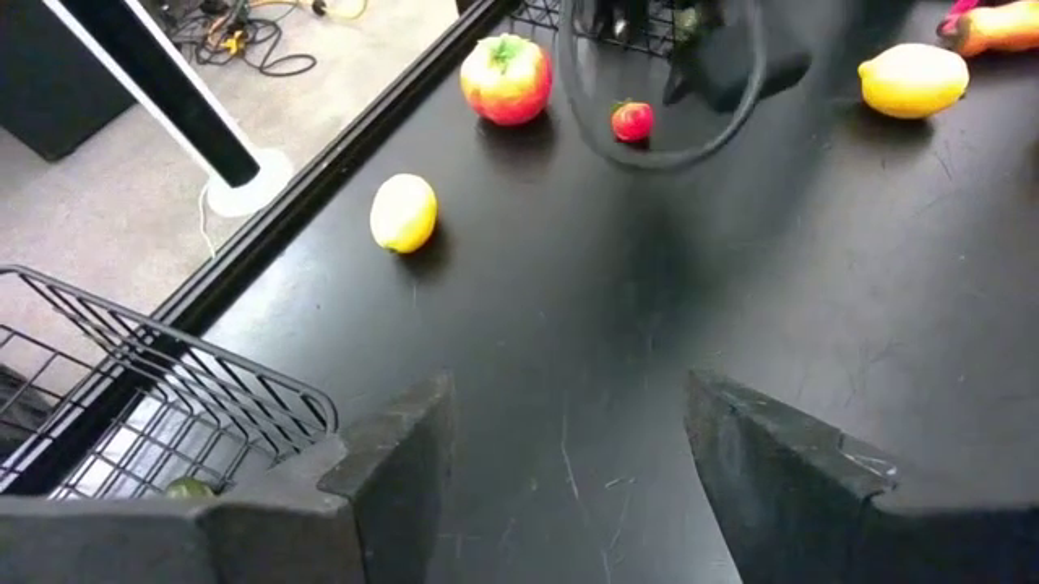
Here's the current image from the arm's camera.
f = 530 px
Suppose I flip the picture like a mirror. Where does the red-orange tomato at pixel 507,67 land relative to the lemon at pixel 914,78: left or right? right
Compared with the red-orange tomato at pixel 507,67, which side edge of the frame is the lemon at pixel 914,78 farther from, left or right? left
